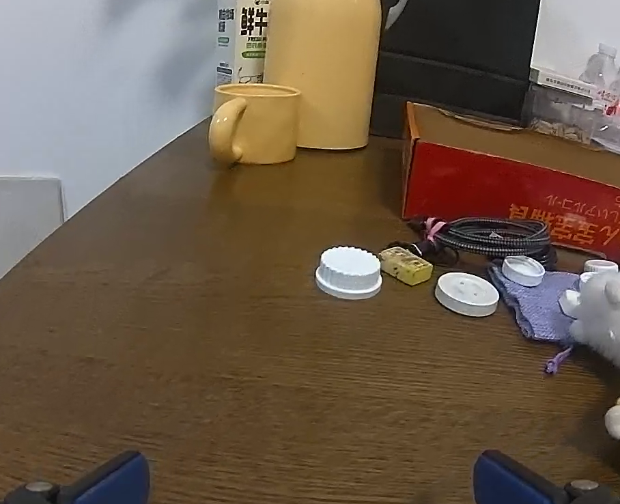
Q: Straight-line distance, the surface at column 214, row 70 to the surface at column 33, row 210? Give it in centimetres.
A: The straight-line distance between the surface at column 214, row 70 and the surface at column 33, row 210 is 49.5 centimetres.
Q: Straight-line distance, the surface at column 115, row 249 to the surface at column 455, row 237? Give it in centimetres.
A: The straight-line distance between the surface at column 115, row 249 and the surface at column 455, row 237 is 24.1 centimetres.
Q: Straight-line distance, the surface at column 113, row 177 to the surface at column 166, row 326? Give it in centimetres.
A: The straight-line distance between the surface at column 113, row 177 and the surface at column 166, row 326 is 77.1 centimetres.
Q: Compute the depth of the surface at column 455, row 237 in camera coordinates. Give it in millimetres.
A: Measured from the camera, the surface at column 455, row 237 is 353 millimetres away.
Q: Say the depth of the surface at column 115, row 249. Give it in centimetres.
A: From the lens, the surface at column 115, row 249 is about 34.2 centimetres away.
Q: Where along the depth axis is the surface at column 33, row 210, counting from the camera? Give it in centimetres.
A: The distance from the camera to the surface at column 33, row 210 is 97.9 centimetres.
